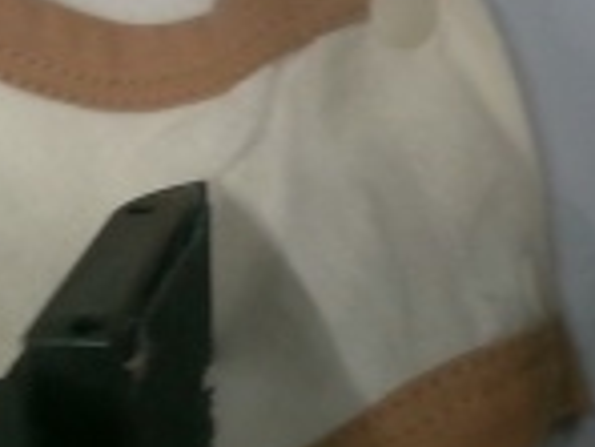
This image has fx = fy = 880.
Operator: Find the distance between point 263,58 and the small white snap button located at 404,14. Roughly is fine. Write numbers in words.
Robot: two centimetres
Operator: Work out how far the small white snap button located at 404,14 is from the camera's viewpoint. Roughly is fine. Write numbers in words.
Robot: eleven centimetres
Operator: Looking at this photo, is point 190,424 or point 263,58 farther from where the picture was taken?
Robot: point 263,58
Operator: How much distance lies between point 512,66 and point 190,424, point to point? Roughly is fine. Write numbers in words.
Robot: six centimetres
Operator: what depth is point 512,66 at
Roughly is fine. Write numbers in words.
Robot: eleven centimetres
